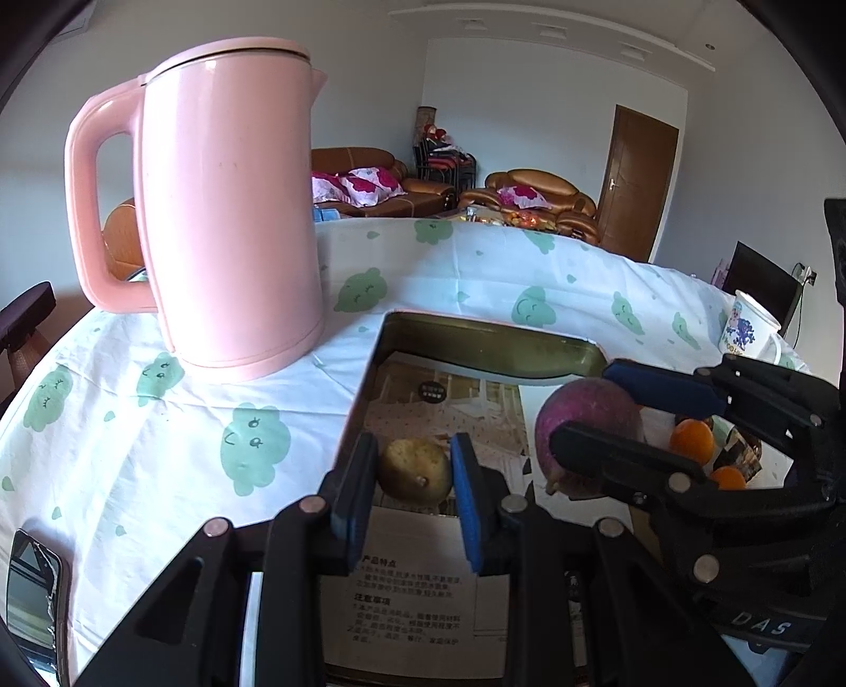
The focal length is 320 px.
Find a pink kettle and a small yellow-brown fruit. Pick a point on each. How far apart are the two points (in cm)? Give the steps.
Pink kettle: at (228, 212), depth ~ 14.9 cm
Small yellow-brown fruit: at (415, 471), depth ~ 10.5 cm
Gap in the image plane ~ 16.3 cm
Depth gap = 14.9 - 10.5 = 4.4 cm
Total distance = sqrt(gap in the image plane**2 + depth gap**2) = sqrt(16.3**2 + 4.4**2) = 16.9 cm
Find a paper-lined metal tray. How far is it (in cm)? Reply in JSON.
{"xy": [492, 344], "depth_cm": 21.4}
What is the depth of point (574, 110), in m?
2.715
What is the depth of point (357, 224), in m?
0.333
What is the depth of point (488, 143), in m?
3.452
